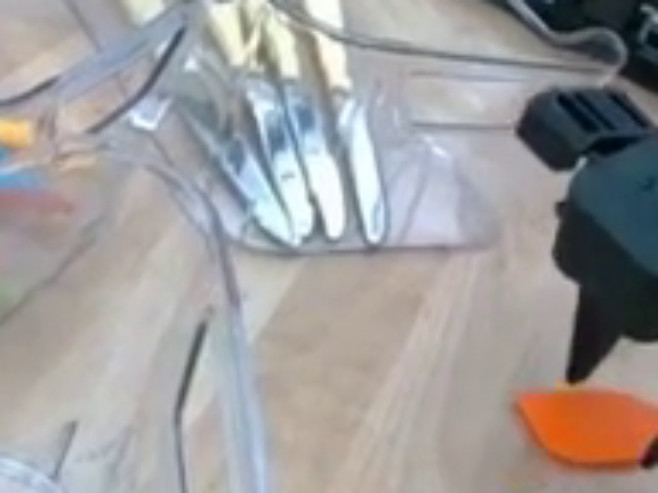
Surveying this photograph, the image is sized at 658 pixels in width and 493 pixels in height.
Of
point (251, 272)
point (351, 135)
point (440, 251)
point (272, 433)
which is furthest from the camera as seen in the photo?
point (351, 135)

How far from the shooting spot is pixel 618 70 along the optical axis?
705mm

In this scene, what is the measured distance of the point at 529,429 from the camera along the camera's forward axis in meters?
0.416

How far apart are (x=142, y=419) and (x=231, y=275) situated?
8.4cm

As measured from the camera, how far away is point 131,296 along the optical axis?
410 mm

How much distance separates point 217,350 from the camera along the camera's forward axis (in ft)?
1.320

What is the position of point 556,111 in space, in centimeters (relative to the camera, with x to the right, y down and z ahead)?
(8.0, -4.8, 38.9)

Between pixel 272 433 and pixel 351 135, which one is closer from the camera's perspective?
pixel 272 433

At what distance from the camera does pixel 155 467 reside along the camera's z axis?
355mm

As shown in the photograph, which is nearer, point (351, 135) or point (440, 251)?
point (440, 251)

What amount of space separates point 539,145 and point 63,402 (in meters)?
0.177

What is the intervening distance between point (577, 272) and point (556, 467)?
0.366ft

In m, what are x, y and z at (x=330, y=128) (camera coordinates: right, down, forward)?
(0.004, -0.054, 0.534)

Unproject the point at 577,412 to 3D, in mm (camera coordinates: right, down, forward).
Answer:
(97, 66, 428)

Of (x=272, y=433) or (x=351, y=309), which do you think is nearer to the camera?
(x=272, y=433)

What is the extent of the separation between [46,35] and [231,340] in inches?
7.25

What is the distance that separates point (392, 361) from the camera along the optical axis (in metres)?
0.425

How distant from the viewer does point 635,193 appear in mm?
320

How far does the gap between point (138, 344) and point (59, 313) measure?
0.026 m

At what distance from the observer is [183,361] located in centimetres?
39.4

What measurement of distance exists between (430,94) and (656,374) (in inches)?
8.09

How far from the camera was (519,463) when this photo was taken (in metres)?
0.400

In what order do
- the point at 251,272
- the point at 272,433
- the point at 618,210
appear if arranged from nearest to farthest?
the point at 618,210 < the point at 272,433 < the point at 251,272
